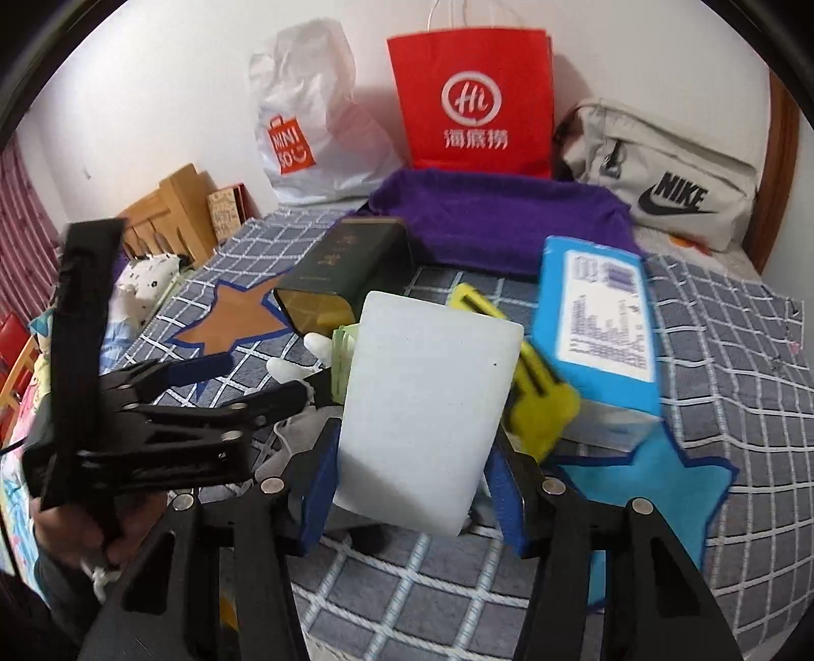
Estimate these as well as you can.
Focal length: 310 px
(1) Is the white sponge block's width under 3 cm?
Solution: No.
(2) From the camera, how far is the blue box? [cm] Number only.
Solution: 17.2
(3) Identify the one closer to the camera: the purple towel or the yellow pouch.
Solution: yellow pouch
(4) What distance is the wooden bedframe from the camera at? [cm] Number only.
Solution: 75.4
